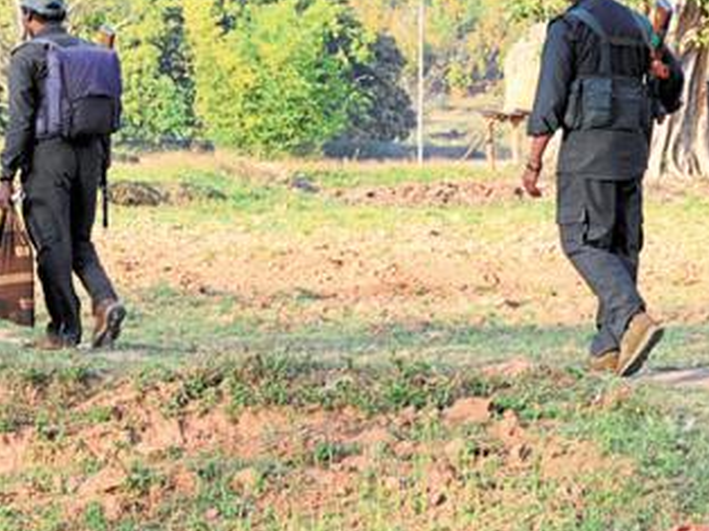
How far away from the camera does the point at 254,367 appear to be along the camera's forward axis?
9.51m

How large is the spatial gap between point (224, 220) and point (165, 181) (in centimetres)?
526

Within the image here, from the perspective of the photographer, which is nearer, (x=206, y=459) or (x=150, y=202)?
(x=206, y=459)

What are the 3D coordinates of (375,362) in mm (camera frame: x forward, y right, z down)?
(10018, 103, 469)

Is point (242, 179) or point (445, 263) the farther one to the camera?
point (242, 179)

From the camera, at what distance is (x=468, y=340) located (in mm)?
12131

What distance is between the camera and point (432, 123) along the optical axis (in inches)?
3009

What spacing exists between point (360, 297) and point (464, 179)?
1500 centimetres

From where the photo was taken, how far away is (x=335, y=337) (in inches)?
482

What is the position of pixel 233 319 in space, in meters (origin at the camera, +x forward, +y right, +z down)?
(13.25, -0.77, 0.35)

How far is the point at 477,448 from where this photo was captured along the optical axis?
28.0 feet

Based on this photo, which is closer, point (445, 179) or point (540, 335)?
point (540, 335)

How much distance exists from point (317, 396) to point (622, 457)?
156cm

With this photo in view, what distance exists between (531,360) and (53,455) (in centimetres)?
267

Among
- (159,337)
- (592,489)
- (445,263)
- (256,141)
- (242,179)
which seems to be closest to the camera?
(592,489)

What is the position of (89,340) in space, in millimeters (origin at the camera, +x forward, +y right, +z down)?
(11545, -1483, 417)

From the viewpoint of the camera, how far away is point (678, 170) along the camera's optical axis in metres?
29.0

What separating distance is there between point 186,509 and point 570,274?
8459 mm

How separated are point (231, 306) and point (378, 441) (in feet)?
17.8

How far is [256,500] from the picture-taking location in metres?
8.21

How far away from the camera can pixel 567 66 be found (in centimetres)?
883

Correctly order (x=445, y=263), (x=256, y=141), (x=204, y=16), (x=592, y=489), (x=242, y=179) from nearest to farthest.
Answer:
(x=592, y=489) < (x=445, y=263) < (x=242, y=179) < (x=256, y=141) < (x=204, y=16)

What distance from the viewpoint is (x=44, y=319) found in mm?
13069
